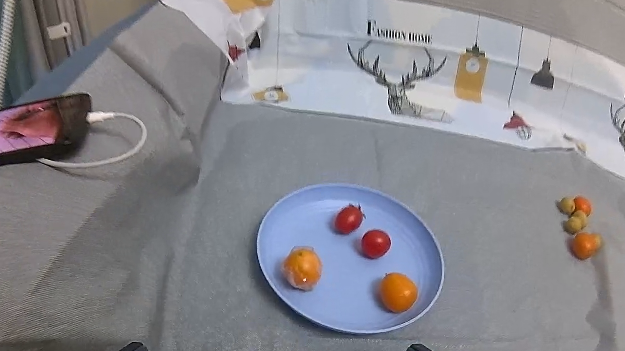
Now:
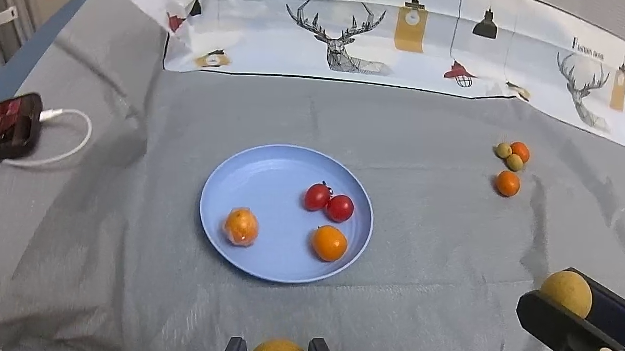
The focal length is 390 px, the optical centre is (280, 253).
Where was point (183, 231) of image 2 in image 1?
[235, 268]
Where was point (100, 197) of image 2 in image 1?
[146, 219]
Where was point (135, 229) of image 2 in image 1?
[181, 261]
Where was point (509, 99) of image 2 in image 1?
[568, 152]
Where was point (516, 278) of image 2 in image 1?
[582, 335]
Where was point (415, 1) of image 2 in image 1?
[475, 48]
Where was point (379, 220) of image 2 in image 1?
[449, 271]
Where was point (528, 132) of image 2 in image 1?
[587, 186]
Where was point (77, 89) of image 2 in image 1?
[131, 97]
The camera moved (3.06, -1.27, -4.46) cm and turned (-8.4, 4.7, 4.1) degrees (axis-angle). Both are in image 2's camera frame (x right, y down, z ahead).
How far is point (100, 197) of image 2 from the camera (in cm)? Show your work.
Same point in image 1: (146, 219)
Lens distortion: too large to triangulate
Depth ~ 37.0 cm
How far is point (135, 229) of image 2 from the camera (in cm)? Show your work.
Same point in image 1: (181, 261)
Lens distortion: too large to triangulate
Depth ~ 42.6 cm
